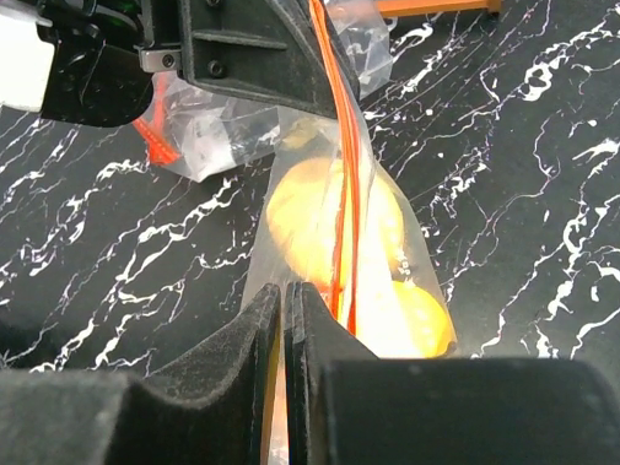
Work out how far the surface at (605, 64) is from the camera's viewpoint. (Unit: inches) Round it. about 17 in
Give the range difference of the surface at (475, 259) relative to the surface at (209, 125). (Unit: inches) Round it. about -3 in
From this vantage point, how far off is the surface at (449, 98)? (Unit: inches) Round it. about 18 in
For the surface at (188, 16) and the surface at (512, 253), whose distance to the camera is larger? the surface at (512, 253)
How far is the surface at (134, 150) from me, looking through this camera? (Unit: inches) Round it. about 21 in
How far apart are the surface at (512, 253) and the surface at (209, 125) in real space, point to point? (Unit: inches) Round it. about 12 in
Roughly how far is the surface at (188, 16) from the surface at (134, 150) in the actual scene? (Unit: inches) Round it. about 14 in
